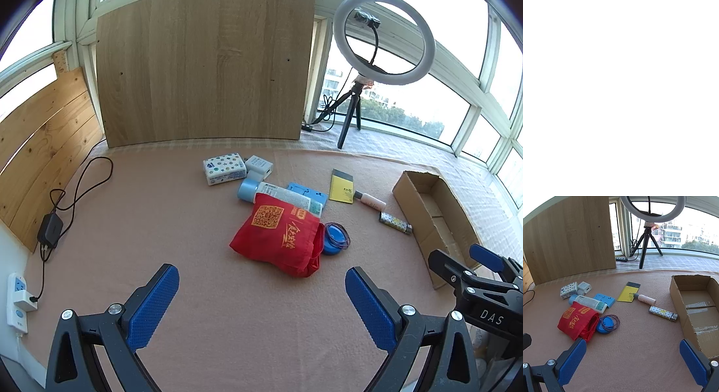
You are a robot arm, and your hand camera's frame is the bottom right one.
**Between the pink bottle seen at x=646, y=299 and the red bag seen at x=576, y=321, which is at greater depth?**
pink bottle

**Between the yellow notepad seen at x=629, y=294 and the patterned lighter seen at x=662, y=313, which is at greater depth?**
yellow notepad

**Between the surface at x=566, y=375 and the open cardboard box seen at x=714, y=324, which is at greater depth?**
open cardboard box seen at x=714, y=324

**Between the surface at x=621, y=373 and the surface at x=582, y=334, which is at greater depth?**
surface at x=582, y=334

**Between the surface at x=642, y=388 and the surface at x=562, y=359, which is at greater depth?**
surface at x=642, y=388

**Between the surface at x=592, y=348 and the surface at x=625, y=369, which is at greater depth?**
surface at x=592, y=348

